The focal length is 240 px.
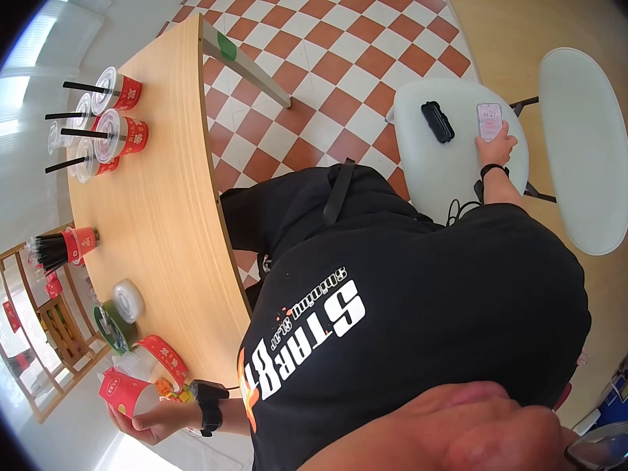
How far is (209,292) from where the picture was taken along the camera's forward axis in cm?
41.8

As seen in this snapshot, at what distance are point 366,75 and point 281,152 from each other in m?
0.517

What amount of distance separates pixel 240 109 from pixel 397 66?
73.6cm

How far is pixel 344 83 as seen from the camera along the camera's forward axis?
0.892 meters

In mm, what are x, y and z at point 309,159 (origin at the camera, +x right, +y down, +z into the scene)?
(-21, -331, 1027)

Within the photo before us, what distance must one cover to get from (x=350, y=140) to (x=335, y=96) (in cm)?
21.3

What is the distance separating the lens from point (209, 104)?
3.261 feet

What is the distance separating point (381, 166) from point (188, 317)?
893 millimetres

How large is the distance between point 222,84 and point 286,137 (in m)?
0.458

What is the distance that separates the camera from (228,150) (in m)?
1.063

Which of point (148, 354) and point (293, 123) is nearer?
point (148, 354)

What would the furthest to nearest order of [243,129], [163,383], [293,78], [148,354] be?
[243,129] > [293,78] > [163,383] > [148,354]

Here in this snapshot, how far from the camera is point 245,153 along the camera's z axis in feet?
3.468

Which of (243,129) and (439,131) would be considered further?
(243,129)

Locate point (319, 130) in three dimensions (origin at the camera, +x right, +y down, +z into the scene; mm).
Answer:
(17, -453, 973)

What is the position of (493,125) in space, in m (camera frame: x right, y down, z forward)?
(0.464, -0.296, 0.454)

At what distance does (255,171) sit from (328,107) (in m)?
0.439

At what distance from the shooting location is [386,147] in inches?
37.39

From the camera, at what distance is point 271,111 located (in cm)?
97.3

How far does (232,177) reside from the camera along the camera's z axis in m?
1.091

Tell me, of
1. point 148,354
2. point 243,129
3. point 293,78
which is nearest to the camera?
point 148,354

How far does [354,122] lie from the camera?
3.082 feet

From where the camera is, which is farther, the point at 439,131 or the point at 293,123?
the point at 293,123
